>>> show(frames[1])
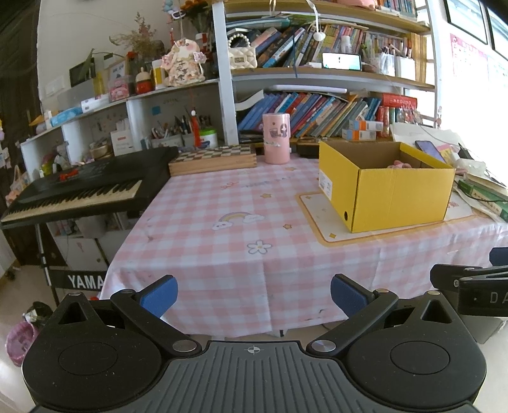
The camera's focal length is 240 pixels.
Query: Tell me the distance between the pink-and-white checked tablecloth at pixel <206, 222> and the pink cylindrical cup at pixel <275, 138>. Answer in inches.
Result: 15.5 in
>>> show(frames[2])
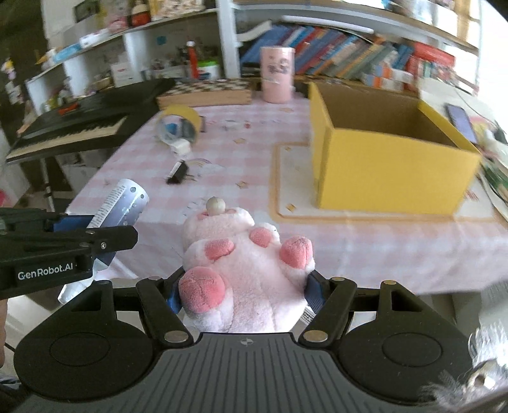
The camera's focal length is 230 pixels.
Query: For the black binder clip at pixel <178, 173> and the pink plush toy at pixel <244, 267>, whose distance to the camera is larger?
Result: The black binder clip
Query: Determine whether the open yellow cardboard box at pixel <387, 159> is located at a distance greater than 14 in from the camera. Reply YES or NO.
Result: NO
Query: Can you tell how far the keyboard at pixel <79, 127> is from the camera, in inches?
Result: 25.9 in
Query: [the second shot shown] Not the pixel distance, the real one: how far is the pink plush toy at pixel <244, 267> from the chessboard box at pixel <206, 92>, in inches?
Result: 24.5 in
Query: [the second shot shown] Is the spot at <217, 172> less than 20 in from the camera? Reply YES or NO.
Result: YES
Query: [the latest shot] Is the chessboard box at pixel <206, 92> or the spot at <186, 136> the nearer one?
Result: The spot at <186, 136>
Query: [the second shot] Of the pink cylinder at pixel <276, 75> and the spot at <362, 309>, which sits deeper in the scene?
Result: The pink cylinder at pixel <276, 75>
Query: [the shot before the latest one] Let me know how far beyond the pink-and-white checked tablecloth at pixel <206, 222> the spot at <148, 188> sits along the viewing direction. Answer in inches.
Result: 6.7 in
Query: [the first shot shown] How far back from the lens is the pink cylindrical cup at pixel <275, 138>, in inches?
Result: 28.2 in
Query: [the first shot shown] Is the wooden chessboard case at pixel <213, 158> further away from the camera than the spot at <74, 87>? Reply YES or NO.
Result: NO
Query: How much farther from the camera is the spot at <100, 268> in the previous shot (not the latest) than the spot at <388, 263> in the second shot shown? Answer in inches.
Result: 34.2 in
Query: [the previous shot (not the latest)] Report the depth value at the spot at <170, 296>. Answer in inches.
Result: 4.7 in
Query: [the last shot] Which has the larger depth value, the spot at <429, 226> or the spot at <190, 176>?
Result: The spot at <190, 176>
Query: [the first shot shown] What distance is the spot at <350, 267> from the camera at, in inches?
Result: 14.6 in
